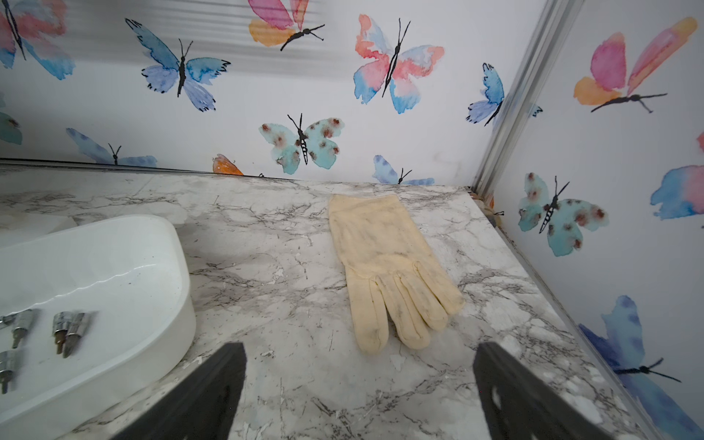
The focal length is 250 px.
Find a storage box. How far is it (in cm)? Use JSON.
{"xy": [113, 267], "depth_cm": 27.3}
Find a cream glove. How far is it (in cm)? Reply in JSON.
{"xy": [388, 267], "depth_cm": 31.7}
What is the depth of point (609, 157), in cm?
31.1
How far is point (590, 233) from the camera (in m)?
0.330
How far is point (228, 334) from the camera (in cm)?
24.6
